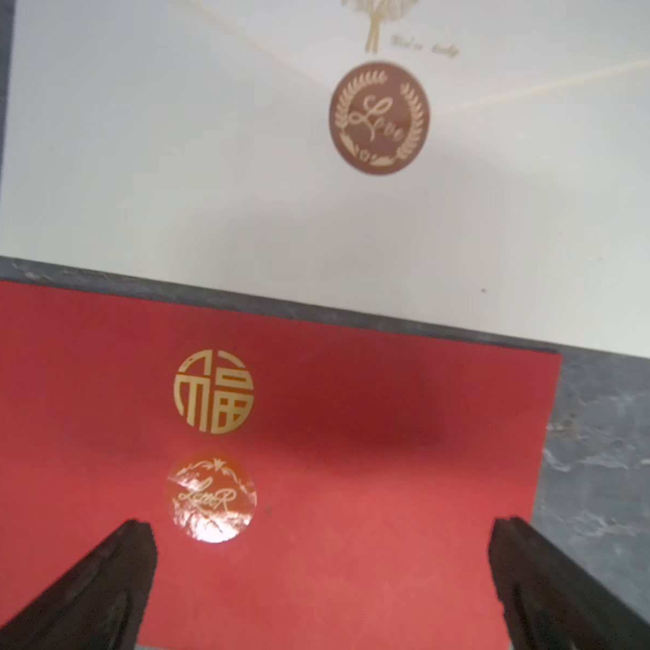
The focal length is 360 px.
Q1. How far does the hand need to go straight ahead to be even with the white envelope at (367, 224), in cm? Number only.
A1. 5.1

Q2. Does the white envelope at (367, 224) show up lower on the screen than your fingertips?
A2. no

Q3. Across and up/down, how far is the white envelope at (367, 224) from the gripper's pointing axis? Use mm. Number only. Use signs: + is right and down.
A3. (14, -64)

